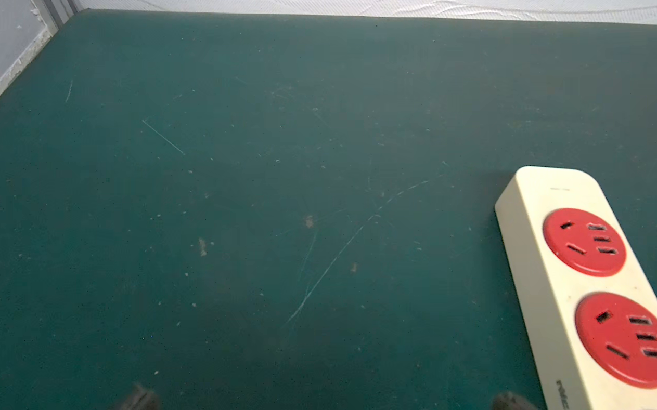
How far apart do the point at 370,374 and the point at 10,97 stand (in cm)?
34.2

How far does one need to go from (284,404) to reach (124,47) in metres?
0.34

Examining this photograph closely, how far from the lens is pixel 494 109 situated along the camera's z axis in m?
0.28

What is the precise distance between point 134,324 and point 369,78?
0.799 feet

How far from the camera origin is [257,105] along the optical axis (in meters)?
0.28

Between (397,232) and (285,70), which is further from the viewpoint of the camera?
(285,70)

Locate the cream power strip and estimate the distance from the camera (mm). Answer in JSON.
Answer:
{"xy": [555, 290], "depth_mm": 156}

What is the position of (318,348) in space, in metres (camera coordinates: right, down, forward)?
(-0.005, 0.063, 0.162)

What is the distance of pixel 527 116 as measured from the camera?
0.899 ft

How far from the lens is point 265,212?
211 millimetres

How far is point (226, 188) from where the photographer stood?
0.22 m

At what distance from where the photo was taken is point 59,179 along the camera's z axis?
225 mm

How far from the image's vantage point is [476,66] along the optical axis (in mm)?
318

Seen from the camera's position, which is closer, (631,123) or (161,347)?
(161,347)

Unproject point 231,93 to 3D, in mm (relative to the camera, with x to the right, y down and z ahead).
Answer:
(-79, -84, 285)

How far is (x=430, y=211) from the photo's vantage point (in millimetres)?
214

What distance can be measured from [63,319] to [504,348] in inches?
8.41

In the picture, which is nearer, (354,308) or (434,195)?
(354,308)
